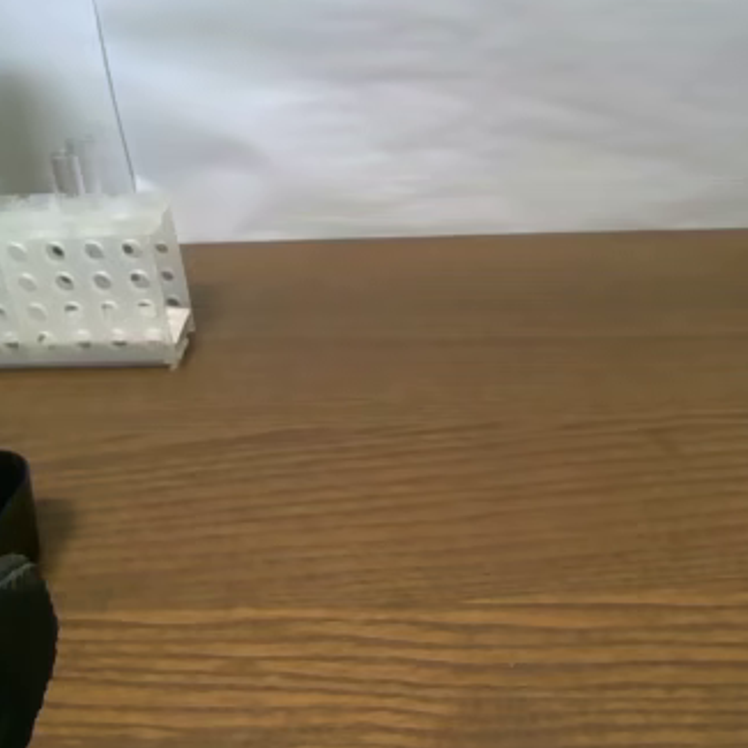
How far do I shift left or right to line up with the white perforated rack at [10, 279]? Reply in plain English. Answer: 25.7 centimeters left or so.
How far ahead, along the approach direction, is the white perforated rack at [10, 279] from the gripper fingers? Reply in plain English. Answer: 31.0 centimeters along the approach axis.
